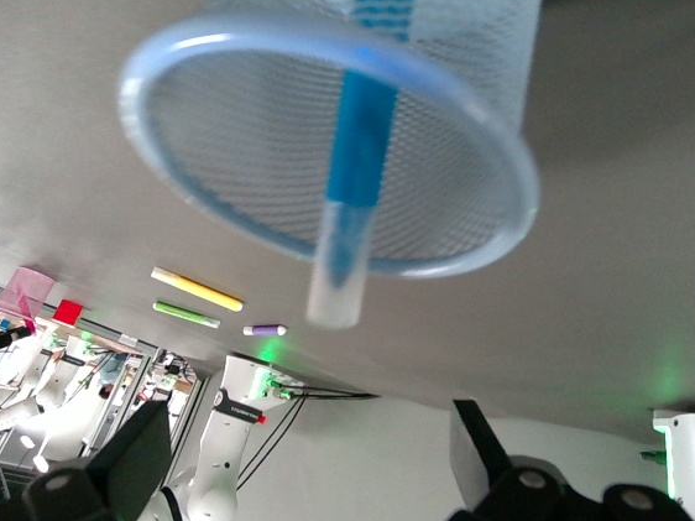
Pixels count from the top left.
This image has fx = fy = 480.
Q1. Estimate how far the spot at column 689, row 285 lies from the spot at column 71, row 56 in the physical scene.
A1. About 38.4cm.

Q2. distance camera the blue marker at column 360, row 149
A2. About 11.8cm.

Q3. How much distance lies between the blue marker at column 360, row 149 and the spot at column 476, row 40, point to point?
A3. About 3.8cm.

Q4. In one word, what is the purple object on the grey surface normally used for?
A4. Writing

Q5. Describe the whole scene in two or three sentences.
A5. The view looks upside down, with a grey surface filling the upper part and a pale blue mesh cup and a blue marker close to the camera. Yellow, green and purple markers lie on the surface, with a red item and a clear pink item off to the left. Black gripper parts show along the bottom edge, and a white robot arm stands in front of a pale wall with a cluttered room to the left.

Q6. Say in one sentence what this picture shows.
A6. A pale blue mesh cup with a blue marker is seen up close above a grey surface, with more markers and a white robot arm beyond it.

